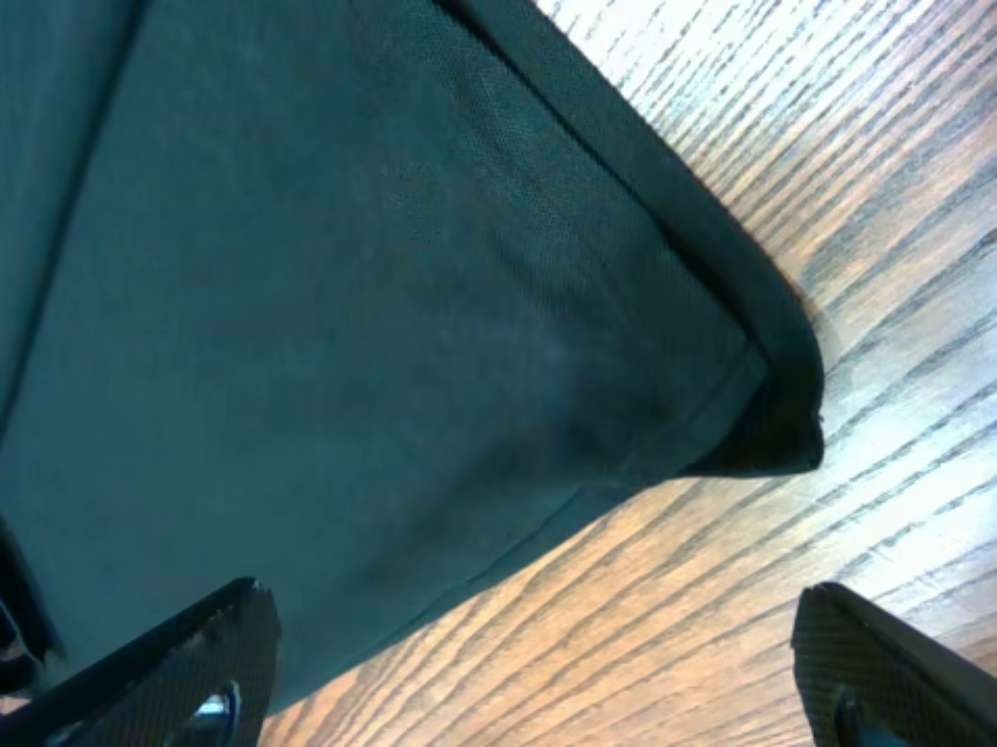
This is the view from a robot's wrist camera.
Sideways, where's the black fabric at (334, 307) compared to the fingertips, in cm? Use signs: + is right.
-5.8
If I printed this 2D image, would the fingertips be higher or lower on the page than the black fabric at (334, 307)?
lower
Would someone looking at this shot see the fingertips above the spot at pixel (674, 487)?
no
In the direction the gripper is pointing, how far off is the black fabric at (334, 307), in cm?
11.3
